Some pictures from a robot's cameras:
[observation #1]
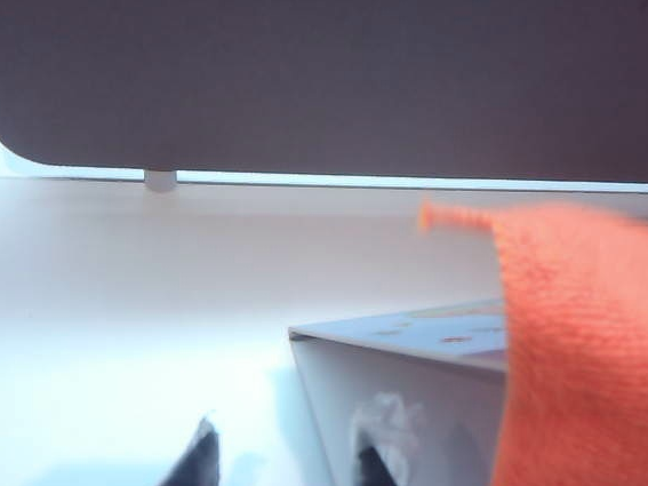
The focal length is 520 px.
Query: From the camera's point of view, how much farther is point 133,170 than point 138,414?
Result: Roughly 12 centimetres
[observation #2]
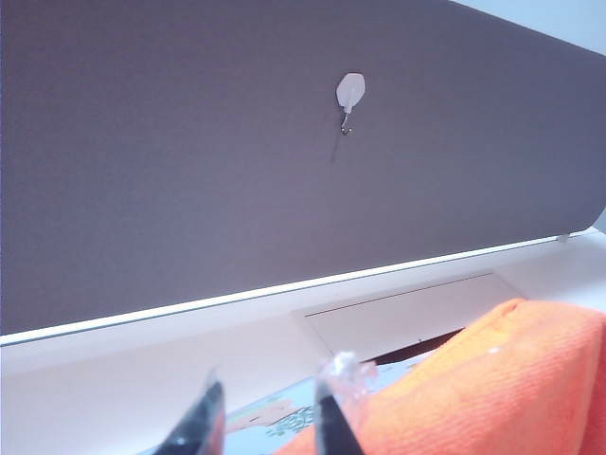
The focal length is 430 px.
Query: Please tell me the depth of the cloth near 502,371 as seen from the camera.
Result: Roughly 16 centimetres
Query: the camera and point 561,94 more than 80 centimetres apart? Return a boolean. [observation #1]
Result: False
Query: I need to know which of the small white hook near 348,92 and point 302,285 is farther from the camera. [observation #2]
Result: Point 302,285
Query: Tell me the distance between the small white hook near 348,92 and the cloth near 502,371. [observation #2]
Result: Roughly 29 centimetres
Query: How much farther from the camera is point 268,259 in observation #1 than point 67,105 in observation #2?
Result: 10 centimetres
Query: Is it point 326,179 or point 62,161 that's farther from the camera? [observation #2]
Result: Point 326,179
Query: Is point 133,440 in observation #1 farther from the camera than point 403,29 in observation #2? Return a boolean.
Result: False
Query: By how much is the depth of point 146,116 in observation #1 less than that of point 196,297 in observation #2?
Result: 9 centimetres
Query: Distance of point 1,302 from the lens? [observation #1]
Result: Roughly 32 centimetres
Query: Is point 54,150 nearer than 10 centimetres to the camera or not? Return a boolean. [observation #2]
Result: False
